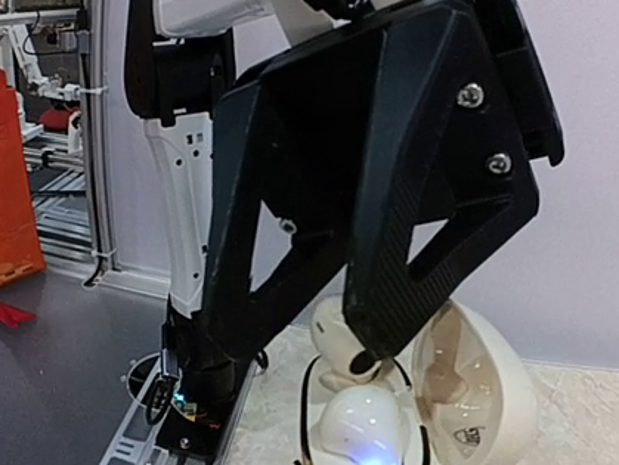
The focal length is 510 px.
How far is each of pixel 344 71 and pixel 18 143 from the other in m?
0.659

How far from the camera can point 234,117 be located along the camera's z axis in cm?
14.4

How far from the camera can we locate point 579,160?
0.588m

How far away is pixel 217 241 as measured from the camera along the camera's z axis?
0.390ft

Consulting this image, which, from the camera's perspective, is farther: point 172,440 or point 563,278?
point 563,278

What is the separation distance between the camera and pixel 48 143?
121.1 centimetres

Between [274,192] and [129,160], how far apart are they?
62.9 cm

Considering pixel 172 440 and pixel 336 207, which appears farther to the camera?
pixel 172 440

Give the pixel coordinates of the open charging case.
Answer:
[476, 396]

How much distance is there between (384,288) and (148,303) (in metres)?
0.694

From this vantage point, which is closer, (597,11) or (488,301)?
(597,11)

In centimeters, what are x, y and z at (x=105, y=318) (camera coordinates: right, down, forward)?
(-29.7, 12.3, 68.6)

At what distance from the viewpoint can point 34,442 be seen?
48.2 cm

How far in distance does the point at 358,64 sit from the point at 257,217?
5.1cm

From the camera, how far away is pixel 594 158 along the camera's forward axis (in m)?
0.584

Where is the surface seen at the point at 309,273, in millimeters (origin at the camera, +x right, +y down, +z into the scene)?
(0, 11, 140)

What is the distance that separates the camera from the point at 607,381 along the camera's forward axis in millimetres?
655

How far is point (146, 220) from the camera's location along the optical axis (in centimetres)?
74.9
